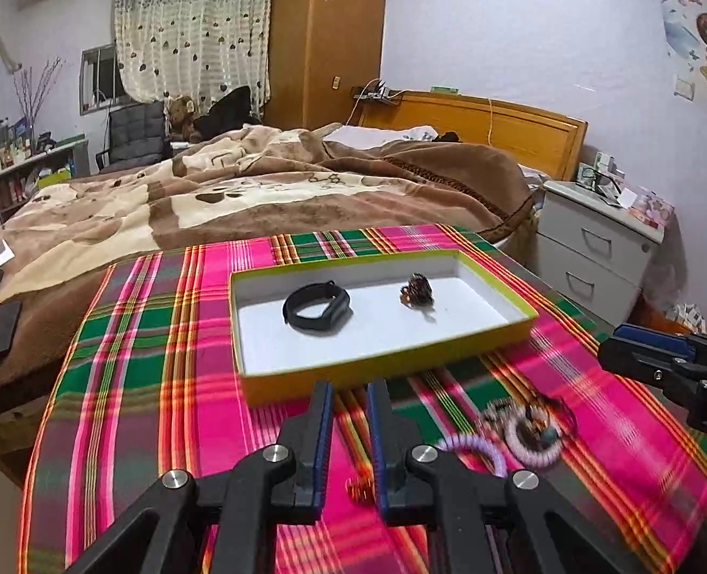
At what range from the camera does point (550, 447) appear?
0.190 meters

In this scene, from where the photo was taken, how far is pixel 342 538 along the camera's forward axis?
145 millimetres

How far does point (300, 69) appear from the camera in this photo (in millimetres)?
1780

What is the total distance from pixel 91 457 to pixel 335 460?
7.07 inches

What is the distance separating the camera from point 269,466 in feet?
0.224

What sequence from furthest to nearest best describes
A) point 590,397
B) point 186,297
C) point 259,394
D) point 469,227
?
point 469,227
point 186,297
point 590,397
point 259,394

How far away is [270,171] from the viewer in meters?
1.088

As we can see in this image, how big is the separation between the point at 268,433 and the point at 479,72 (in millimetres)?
1797

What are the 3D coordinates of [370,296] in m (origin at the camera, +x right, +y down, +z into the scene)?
(0.019, 0.010, 0.359)

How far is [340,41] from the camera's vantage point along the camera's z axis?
170.5 cm

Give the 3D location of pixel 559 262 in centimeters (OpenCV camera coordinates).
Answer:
(63.1, -8.4, 86.7)

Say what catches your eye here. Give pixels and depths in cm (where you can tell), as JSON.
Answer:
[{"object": "black wristband", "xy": [318, 308]}, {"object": "white nightstand", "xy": [599, 250], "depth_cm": 75.1}, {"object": "small orange ring", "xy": [359, 490]}, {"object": "shallow yellow-rimmed white tray", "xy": [508, 328], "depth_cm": 28.1}, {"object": "brown blanket", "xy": [250, 196], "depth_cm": 80.8}, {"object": "plaid cloth", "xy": [153, 358], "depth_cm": 25.0}]

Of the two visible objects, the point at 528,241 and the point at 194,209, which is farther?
the point at 528,241

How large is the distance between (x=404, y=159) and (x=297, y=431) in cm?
113.4

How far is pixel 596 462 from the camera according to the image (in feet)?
0.585

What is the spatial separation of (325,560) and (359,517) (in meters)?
0.034

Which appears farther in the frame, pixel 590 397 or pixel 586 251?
pixel 586 251

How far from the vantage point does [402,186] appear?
3.339 ft
